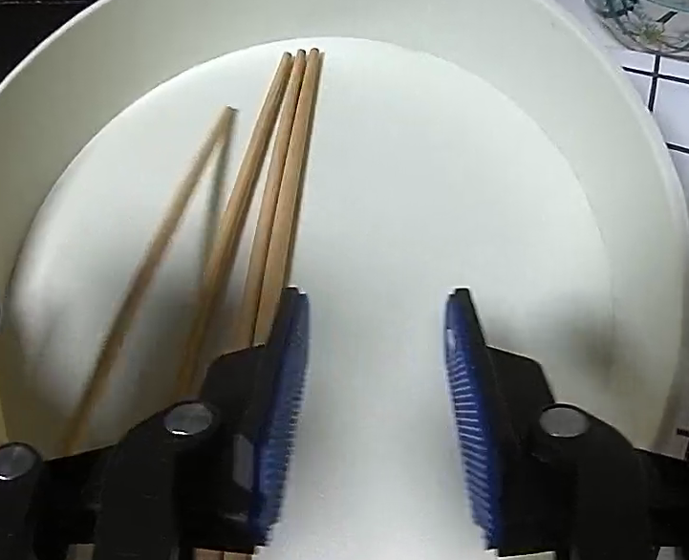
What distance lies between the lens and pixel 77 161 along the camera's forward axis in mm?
276

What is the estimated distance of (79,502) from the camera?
0.074 metres

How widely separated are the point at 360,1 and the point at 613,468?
228 mm

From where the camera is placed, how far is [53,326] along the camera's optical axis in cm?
24.4

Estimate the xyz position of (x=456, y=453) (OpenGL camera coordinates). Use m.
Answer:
(0.037, -0.060, -0.191)

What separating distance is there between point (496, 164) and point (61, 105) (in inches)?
8.15

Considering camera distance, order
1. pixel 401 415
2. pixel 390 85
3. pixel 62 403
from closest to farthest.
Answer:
pixel 401 415
pixel 62 403
pixel 390 85

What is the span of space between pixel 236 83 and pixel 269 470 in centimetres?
22.9

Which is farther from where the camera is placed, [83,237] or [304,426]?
[83,237]

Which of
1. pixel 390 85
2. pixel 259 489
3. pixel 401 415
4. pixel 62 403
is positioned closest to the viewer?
pixel 259 489

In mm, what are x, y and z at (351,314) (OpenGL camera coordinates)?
(2, -13, -218)

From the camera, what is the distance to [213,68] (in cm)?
27.8

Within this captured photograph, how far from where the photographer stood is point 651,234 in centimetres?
15.8

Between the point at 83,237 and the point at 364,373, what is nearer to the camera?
the point at 364,373

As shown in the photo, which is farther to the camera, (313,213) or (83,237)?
(83,237)

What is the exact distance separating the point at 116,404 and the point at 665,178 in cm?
21.3

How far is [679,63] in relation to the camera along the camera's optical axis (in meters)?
0.232

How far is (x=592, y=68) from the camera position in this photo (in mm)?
171

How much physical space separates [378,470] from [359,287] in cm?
6.9

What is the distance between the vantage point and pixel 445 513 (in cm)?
18.4

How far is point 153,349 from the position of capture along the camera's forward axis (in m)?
0.230

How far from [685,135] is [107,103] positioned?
0.915 feet

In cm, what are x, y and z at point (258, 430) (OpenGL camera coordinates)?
(-1.3, -2.2, -8.4)
